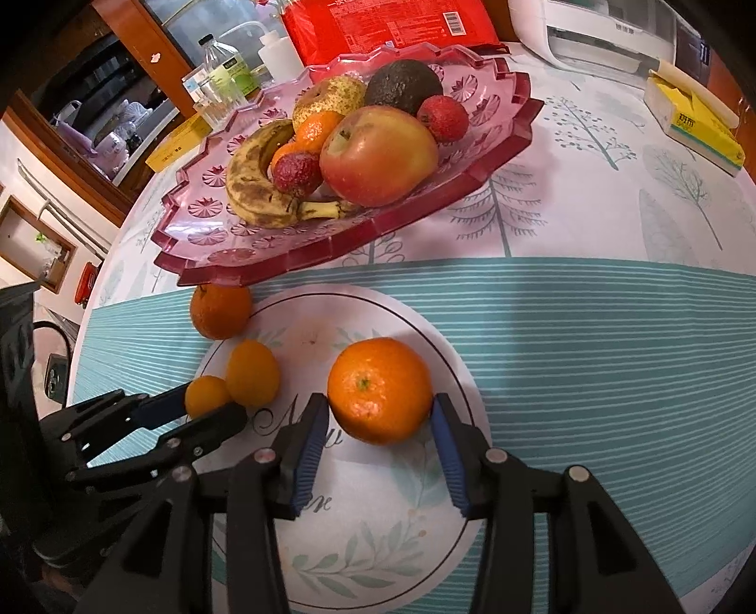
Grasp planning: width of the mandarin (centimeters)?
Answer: about 4.2 centimeters
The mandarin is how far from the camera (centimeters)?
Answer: about 10.6 centimeters
